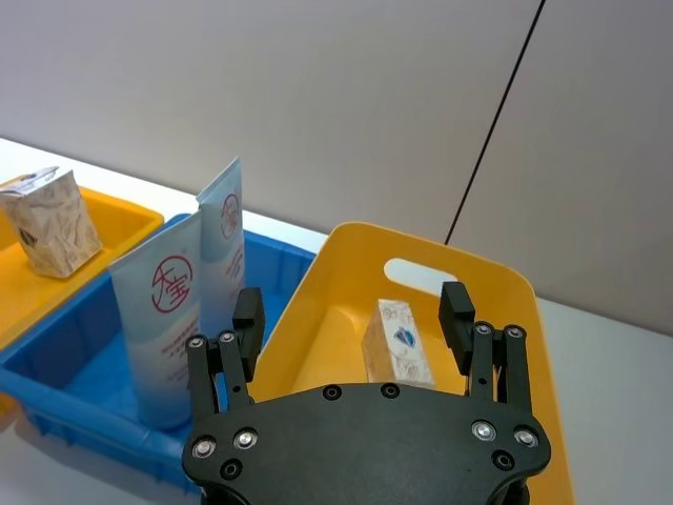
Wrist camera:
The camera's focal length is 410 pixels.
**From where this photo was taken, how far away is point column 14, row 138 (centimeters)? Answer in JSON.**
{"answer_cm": 66.4}

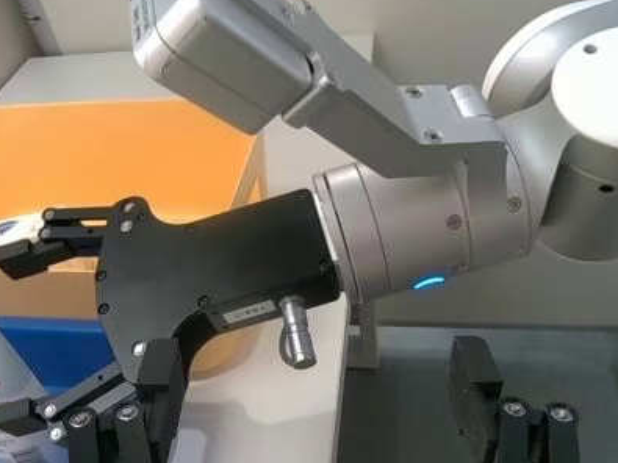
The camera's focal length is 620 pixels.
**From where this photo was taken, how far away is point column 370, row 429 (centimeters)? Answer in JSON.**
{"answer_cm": 115.3}

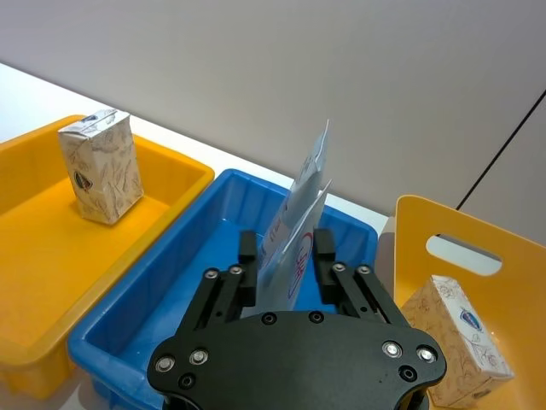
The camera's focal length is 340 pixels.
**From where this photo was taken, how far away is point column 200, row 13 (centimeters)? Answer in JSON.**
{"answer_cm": 45.3}

